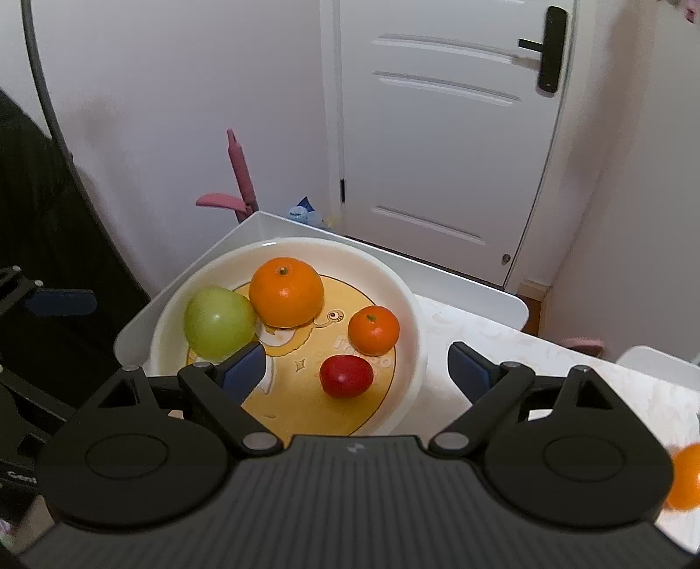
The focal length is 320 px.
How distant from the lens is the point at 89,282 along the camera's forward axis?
1.361 feet

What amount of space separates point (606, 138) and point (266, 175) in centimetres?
111.3

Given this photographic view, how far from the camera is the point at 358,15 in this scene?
2.819ft

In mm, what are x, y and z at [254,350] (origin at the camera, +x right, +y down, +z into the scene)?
(-38, 31, 119)

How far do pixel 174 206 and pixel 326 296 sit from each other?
25.31 inches

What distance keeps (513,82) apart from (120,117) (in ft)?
3.431

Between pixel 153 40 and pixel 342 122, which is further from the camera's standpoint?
pixel 342 122

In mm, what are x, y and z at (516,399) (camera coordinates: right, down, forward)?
(41, 33, 71)

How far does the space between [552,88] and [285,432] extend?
3.442ft

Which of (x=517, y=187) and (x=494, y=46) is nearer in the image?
(x=494, y=46)

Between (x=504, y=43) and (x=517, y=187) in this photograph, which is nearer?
(x=504, y=43)

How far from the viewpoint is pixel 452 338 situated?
0.836ft

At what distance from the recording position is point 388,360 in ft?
0.771

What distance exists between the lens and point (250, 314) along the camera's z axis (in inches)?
8.74

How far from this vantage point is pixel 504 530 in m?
0.033

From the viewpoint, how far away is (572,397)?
0.066 metres

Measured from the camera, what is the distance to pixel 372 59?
95.3 centimetres

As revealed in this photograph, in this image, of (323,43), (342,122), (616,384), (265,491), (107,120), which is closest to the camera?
(265,491)

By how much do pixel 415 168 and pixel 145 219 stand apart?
922 mm

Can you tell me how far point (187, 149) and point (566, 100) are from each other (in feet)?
3.518

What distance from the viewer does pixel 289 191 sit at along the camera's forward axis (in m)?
1.165

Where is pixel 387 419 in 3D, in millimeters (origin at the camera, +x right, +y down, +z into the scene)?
(20, 88, 177)

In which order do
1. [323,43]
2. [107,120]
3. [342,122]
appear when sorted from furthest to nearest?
1. [342,122]
2. [323,43]
3. [107,120]
